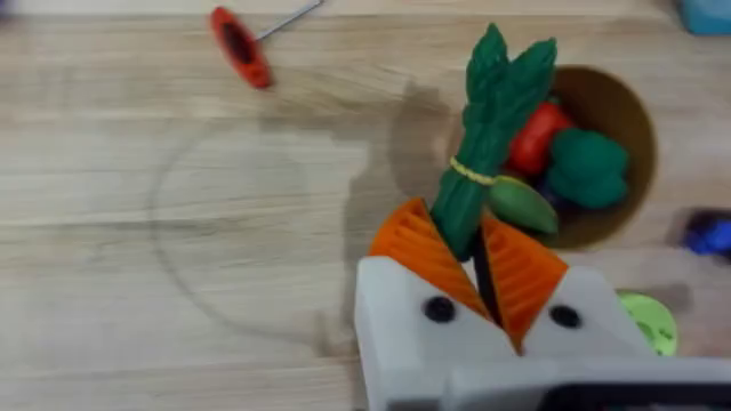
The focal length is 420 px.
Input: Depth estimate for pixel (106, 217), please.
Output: It's about 37.6cm away.
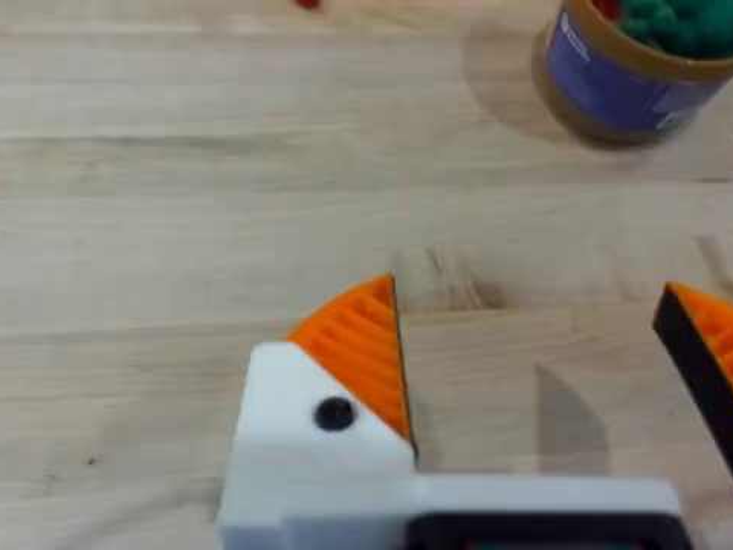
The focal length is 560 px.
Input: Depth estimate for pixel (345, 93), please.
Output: It's about 26.9cm away.
